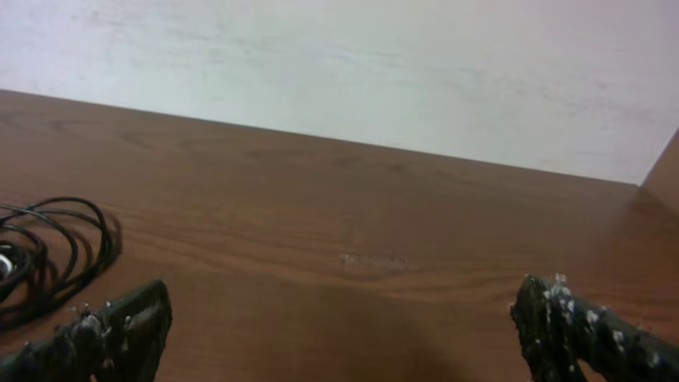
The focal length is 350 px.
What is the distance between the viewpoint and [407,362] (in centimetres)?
26.8

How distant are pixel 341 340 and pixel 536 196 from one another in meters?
0.416

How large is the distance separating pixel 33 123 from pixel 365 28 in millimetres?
529

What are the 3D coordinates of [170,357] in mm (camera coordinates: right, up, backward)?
(-120, -122, -248)

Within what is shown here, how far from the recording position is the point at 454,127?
1.982 feet

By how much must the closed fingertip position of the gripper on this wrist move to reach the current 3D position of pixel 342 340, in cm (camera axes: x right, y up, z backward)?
(0.5, -8.7, -18.3)

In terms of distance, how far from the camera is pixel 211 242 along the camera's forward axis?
0.354 metres

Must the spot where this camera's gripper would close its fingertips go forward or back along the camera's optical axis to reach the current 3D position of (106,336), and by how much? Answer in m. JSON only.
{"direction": "back", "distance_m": 0.026}

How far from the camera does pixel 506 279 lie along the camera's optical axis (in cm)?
36.4

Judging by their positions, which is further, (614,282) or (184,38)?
(184,38)

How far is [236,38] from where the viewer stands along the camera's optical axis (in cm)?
54.9

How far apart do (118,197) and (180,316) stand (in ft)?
0.646

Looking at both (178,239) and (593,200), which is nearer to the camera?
(178,239)

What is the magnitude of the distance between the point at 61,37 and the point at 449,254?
688mm

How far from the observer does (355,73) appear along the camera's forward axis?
56.7cm

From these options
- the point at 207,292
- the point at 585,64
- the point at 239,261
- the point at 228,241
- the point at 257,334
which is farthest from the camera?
the point at 585,64

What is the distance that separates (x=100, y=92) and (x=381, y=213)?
1.785 ft

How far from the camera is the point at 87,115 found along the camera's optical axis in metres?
0.570

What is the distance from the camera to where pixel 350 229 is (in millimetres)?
403

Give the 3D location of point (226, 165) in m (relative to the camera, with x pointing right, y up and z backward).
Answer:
(-0.157, 0.035, -0.492)

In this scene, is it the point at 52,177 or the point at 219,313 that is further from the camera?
the point at 52,177

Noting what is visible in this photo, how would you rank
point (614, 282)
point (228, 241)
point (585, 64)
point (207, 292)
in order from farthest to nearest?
point (585, 64) > point (614, 282) > point (228, 241) > point (207, 292)

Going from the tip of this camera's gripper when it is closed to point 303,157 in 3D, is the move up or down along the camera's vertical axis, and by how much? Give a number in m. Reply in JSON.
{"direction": "up", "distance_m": 0.085}

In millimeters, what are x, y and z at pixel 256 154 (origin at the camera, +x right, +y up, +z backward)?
(-124, 54, -532)

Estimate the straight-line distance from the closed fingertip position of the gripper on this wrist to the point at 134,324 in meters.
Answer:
0.049

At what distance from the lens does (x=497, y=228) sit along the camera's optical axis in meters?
0.443

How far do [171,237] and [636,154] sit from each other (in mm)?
758
